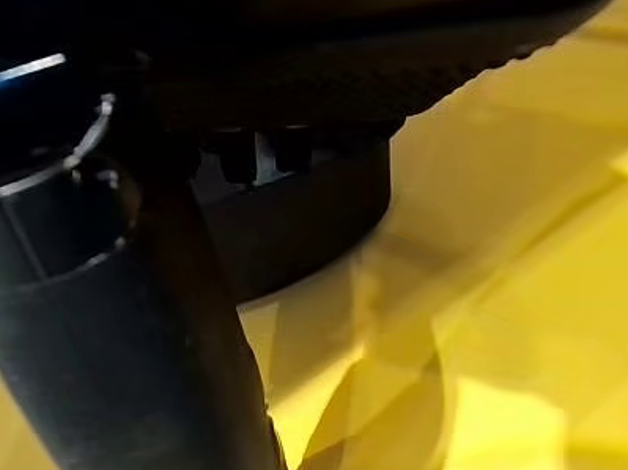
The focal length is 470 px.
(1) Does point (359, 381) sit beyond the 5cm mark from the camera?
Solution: Yes
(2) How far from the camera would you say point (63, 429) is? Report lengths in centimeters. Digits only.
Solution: 6
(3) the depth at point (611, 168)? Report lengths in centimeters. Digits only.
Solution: 16
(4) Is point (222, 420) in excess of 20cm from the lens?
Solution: No
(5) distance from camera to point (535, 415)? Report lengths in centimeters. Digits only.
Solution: 11
